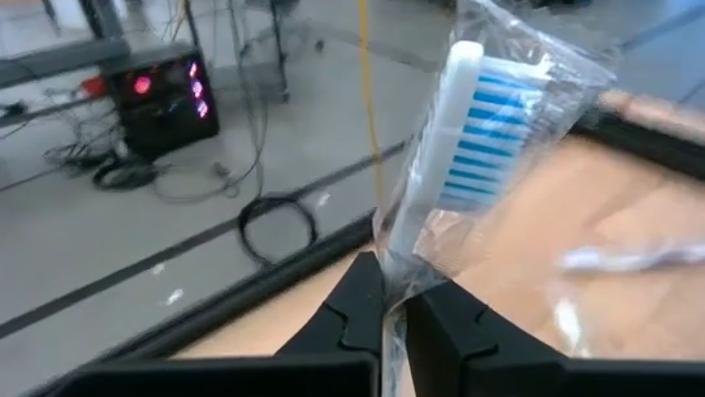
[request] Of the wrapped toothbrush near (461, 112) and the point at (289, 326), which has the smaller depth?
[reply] the wrapped toothbrush near (461, 112)
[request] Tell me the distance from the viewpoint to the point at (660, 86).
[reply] 260.4 centimeters
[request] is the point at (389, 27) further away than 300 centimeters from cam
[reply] yep
